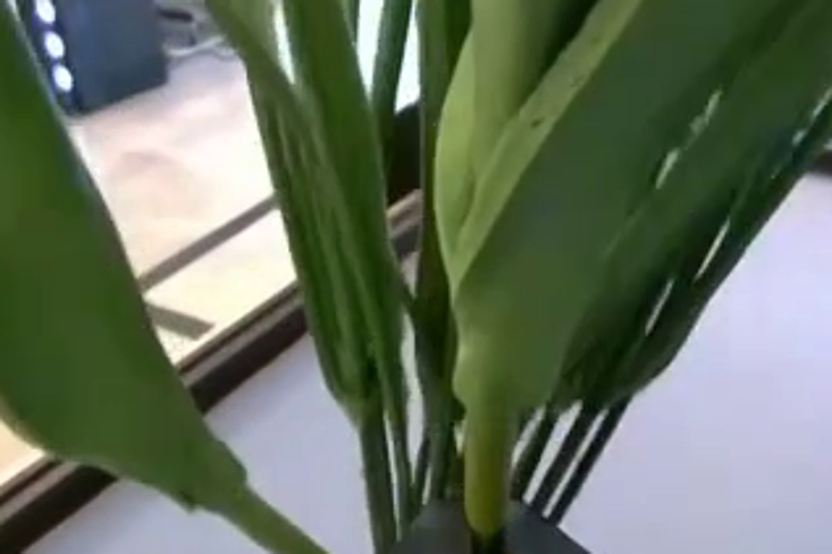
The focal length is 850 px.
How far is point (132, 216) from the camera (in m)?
2.38
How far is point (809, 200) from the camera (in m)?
0.54
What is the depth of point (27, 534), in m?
0.32
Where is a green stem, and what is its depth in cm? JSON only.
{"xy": [489, 439], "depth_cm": 9.5}
